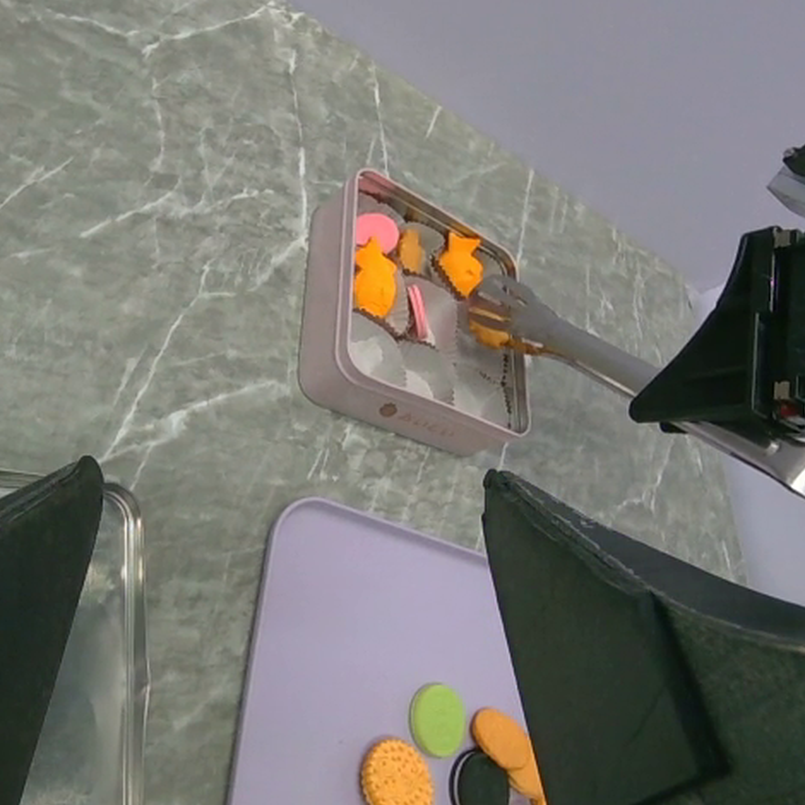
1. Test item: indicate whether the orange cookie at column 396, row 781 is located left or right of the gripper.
Right.
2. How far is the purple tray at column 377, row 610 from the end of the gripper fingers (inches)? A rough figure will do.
~13 inches.
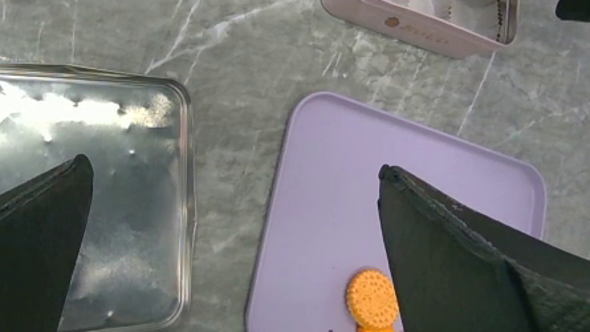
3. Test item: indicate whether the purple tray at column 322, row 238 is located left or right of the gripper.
Right.
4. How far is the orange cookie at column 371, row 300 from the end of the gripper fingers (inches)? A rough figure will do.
~13 inches.
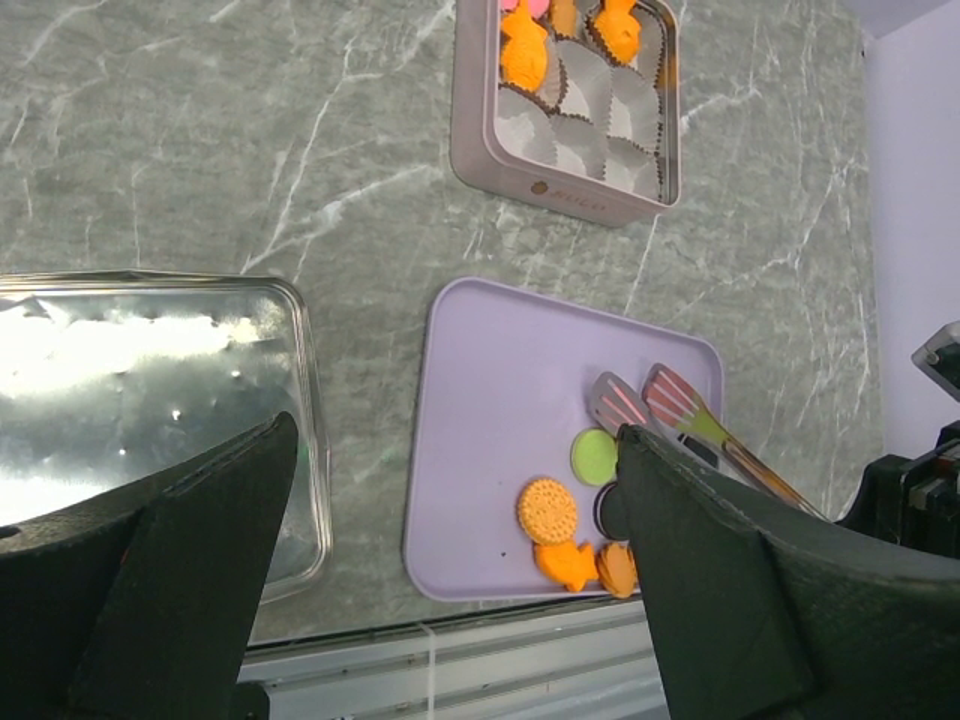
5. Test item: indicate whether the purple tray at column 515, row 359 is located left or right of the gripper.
Right.
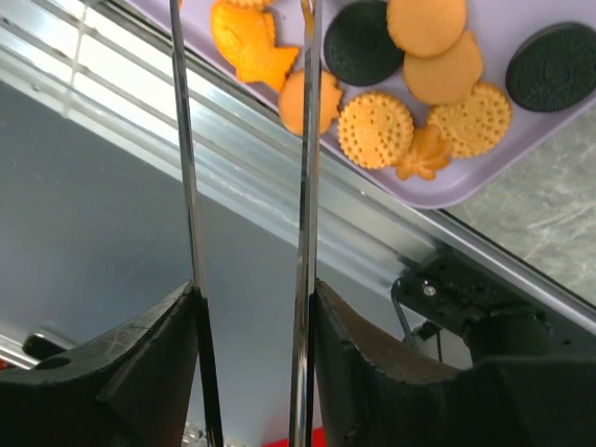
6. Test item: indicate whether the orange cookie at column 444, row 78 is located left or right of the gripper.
Right.
